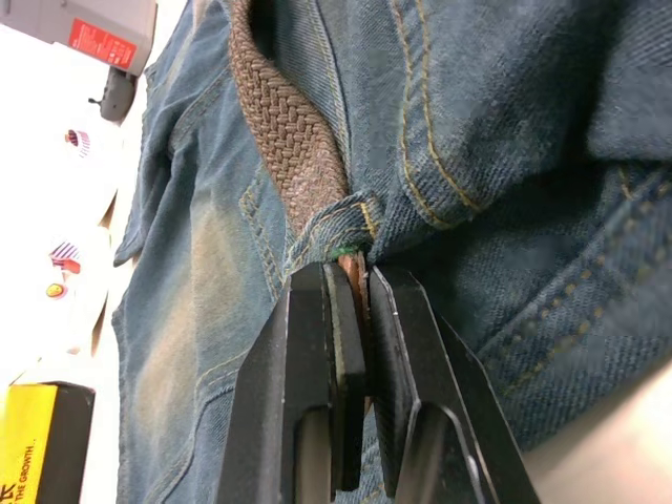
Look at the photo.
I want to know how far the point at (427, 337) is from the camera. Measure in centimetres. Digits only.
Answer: 6.5
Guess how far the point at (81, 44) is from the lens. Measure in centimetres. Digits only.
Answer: 58.7
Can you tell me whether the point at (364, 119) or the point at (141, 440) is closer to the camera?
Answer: point at (364, 119)
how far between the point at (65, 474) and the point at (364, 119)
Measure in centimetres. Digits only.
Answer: 47.0
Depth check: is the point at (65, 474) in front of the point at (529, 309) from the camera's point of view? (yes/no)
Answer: No.
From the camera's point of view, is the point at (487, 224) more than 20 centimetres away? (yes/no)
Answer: No.
